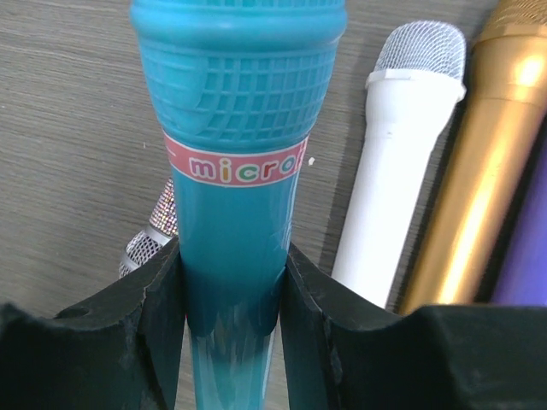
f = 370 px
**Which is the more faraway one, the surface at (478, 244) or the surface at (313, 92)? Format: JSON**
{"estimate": "surface at (478, 244)"}

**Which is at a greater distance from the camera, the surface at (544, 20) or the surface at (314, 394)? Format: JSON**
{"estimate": "surface at (544, 20)"}

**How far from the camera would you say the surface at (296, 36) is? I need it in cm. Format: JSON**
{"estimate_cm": 6.7}

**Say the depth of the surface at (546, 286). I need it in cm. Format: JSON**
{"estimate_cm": 19.5}

